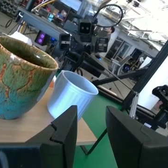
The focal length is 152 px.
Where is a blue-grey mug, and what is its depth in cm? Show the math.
Location: (70, 95)
Endpoints: (53, 89), (88, 107)
Span in pixels = sqrt((88 - 53)^2 + (107 - 89)^2) = 39 px
True span: about 8.4 cm
Distance from the camera = focal length * true span / span in pixels = 152 * 8.4 / 39 = 32.7 cm
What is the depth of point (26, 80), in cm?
22.0
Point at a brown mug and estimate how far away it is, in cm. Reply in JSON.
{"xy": [16, 76], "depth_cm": 21.5}
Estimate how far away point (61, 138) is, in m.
0.061
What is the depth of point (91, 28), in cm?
57.1
